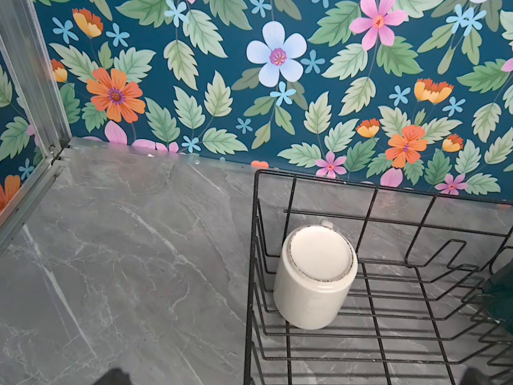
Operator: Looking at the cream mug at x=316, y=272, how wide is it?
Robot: About 0.078 metres
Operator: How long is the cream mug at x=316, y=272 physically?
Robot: About 0.118 metres
